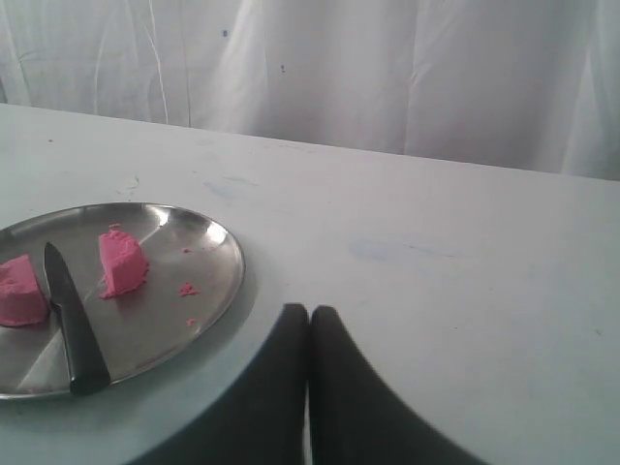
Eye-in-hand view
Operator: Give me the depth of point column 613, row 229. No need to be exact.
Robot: roughly 21 in
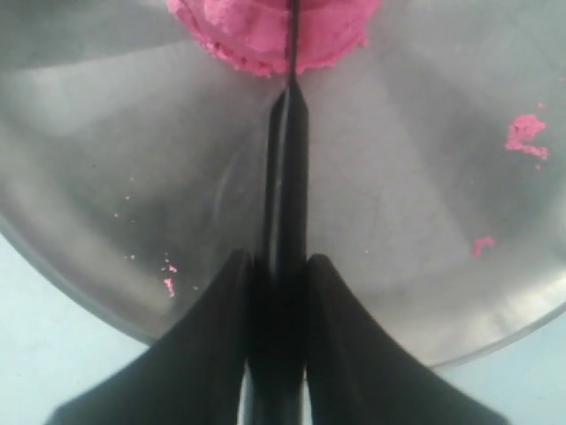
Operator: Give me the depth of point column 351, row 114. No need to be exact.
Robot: roughly 6 in
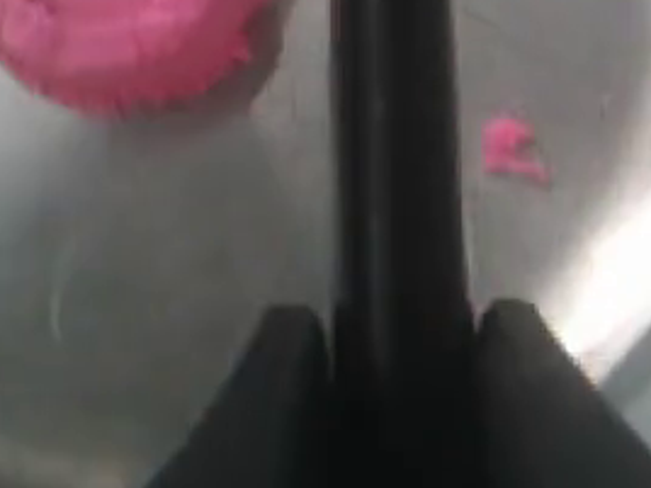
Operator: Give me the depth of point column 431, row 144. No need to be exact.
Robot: roughly 5 in
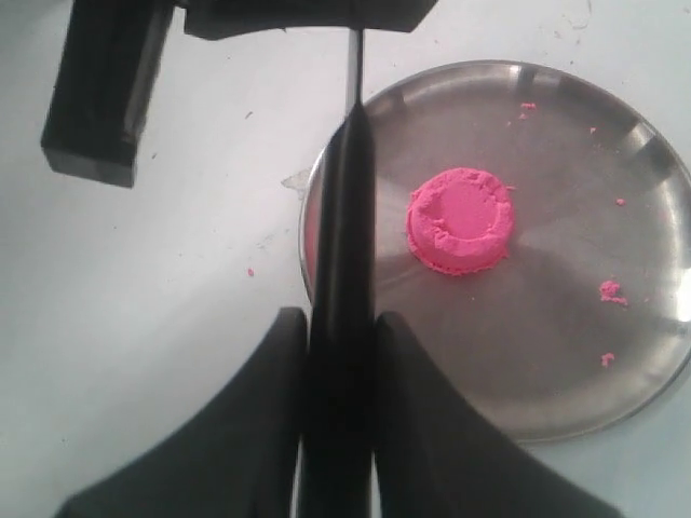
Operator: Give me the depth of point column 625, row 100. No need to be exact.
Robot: roughly 16 in
